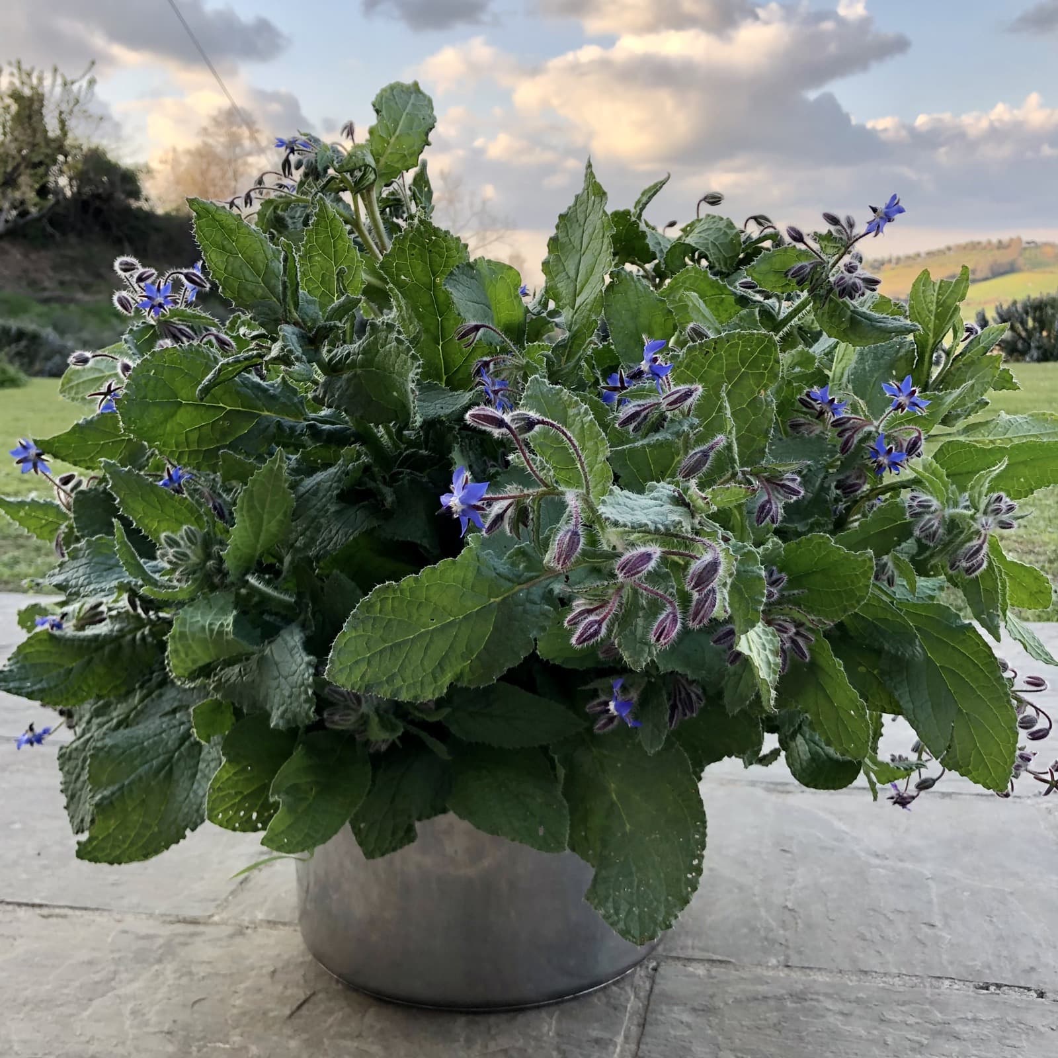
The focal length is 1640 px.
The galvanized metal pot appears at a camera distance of 119.8cm.
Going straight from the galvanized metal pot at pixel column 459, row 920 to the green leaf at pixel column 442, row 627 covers 34.9cm.
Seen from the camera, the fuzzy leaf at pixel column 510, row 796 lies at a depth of 107.1cm.
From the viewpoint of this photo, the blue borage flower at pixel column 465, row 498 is 88.8cm away.
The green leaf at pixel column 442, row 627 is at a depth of 93.6cm.
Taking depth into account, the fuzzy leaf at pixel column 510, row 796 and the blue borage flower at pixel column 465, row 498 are 26.5cm apart.
